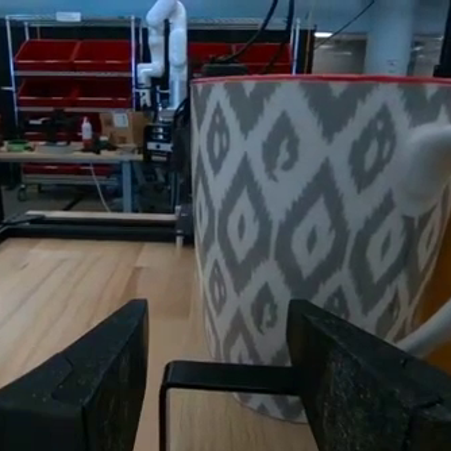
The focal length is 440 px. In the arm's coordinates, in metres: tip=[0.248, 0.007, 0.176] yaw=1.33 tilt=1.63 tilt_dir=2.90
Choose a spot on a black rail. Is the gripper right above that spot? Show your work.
Black rail: at (209, 374)
Going straight down, the gripper lands: below the image
Offset right in the image ~ -0.002 m
Offset up in the image ~ 0.010 m
Image right, in the arm's axes = (cos(yaw), sin(yaw)) = (cos(1.33), sin(1.33)) = (0.238, 0.971)
Image up, in the arm's axes = (-sin(yaw), cos(yaw)) = (-0.971, 0.238)
Move = offset right * image right + offset up * image up = -0.002 * (0.238, 0.971) + 0.010 * (-0.971, 0.238) = (-0.010, 0.000) m
Goal = tip + move = (0.248, 0.007) + (-0.010, 0.000) = (0.238, 0.007) m
Distance to move = sqrt((-0.010)**2 + 0.000**2) = 0.010 m
Lined up (within 0.02 m)? 0.010 < 0.02, so yes
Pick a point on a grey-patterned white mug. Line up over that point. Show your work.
Grey-patterned white mug: at (317, 215)
Going straight down, the gripper lands: below the image
Offset right in the image ~ 0.029 m
Offset up in the image ~ 0.029 m
Image right, in the arm's axes = (cos(yaw), sin(yaw)) = (cos(1.33), sin(1.33)) = (0.238, 0.971)
Image up, in the arm's axes = (-sin(yaw), cos(yaw)) = (-0.971, 0.238)
Move = offset right * image right + offset up * image up = 0.029 * (0.238, 0.971) + 0.029 * (-0.971, 0.238) = (-0.021, 0.035) m
Goal = tip + move = (0.248, 0.007) + (-0.021, 0.035) = (0.227, 0.042) m
Distance to move = sqrt((-0.021)**2 + 0.035**2) = 0.041 m
Lined up to begin with (within 0.02 m)? 0.041 >= 0.02, so no
